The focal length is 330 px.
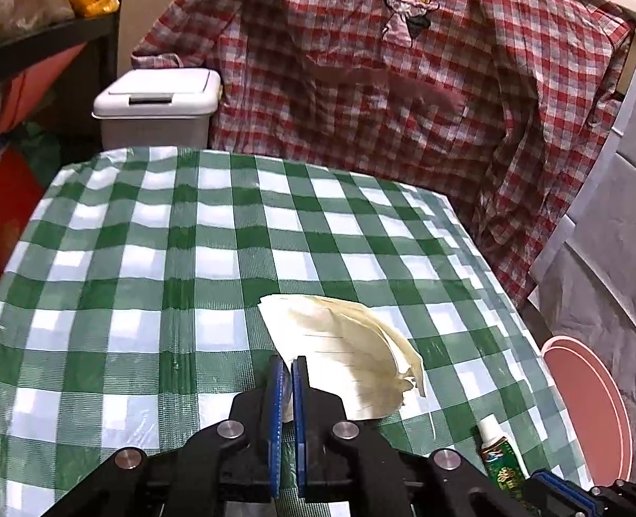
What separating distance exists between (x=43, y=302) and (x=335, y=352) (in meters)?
0.193

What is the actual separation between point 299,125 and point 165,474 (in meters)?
0.697

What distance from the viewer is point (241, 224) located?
0.888 feet

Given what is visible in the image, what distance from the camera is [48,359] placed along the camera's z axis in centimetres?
13.8

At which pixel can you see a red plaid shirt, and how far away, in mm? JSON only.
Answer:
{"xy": [395, 62], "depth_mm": 522}

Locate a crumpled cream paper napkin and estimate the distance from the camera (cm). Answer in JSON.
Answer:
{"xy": [347, 356], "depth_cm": 13.0}

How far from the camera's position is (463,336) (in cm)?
24.8

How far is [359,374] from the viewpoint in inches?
5.15

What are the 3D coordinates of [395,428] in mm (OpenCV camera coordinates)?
(49, 102, 177)

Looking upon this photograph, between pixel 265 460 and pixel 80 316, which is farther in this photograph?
pixel 80 316

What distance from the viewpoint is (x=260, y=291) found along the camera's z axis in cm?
22.4

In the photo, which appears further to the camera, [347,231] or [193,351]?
[347,231]

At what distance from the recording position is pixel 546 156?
426 millimetres

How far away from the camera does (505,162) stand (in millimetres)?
504

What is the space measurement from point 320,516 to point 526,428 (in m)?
0.178

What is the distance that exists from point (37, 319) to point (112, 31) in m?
0.588

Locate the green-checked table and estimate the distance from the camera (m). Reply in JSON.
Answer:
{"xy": [160, 276], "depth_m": 0.208}

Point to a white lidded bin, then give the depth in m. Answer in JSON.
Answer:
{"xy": [158, 109], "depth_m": 0.389}

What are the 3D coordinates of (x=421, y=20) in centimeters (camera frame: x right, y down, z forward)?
(19.5, -43.1, 45.7)

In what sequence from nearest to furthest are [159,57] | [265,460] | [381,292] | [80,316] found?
[265,460]
[80,316]
[381,292]
[159,57]

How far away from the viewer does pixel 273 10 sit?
1.591 feet
